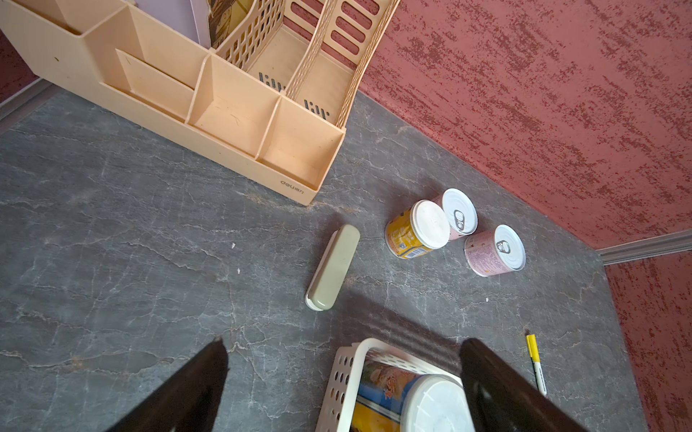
Question: Set the gripper width for the white-lidded can at (493, 249): how wide is it, in inches? Round it.
Answer: 4

Question: Quick check: how far is the basket at (378, 347) from the pen at (532, 345), in inches? Round it.
Answer: 15

